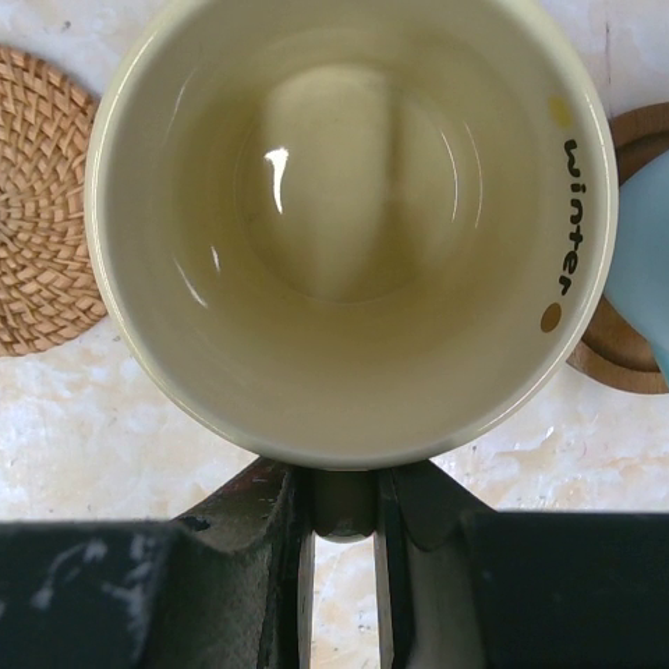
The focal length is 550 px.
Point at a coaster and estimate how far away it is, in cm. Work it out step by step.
Position in the image: (6, 279)
Edge pixels: (11, 49), (11, 354)
Apparent size = 354 - 49 = 305 px
Physical size ≈ 10.5 cm
Depth = focal length * physical size / apparent size = 550 * 10.5 / 305 = 18.9 cm
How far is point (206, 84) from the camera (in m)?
0.10
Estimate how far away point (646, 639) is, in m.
0.03
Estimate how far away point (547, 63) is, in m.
0.08
